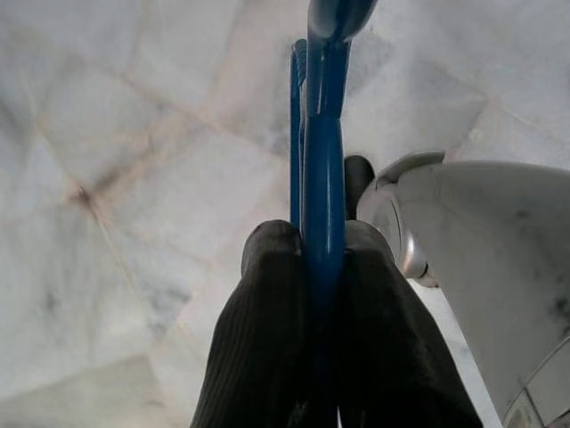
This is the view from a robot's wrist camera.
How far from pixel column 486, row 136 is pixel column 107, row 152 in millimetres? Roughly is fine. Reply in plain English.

Between pixel column 107, row 152 and pixel column 486, row 136, the distance is 664 mm.

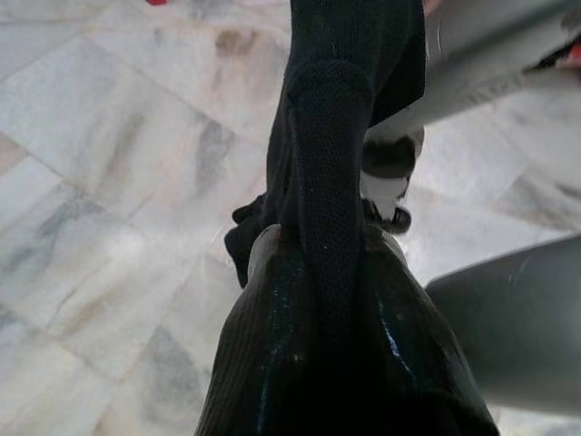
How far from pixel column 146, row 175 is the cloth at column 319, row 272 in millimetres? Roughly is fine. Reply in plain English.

Between the cloth at column 319, row 272 and pixel column 146, row 175, the distance is 866 mm.

